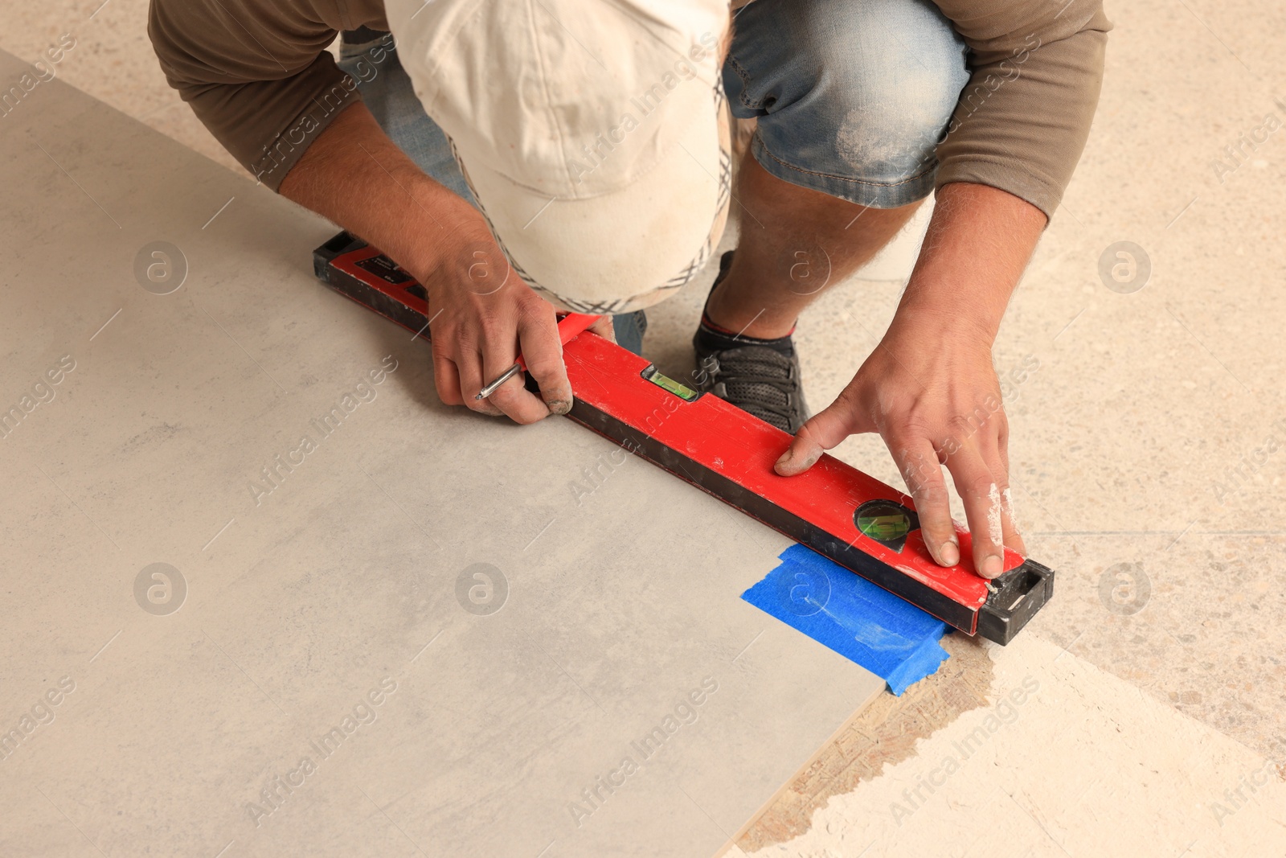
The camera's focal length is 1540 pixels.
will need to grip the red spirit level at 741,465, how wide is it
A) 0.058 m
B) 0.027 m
A
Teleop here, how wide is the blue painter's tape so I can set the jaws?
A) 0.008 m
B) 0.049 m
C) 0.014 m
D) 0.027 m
B
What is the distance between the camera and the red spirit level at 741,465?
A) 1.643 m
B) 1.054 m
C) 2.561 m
B
